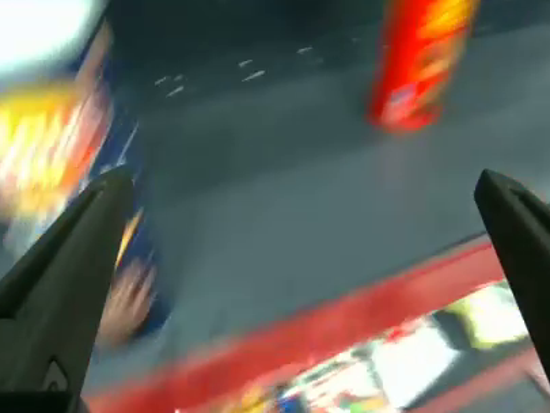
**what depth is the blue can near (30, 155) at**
About 0.175m.

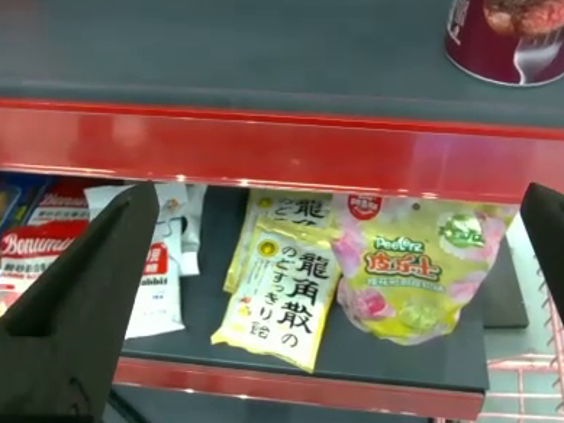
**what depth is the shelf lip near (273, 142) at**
About 0.243m.

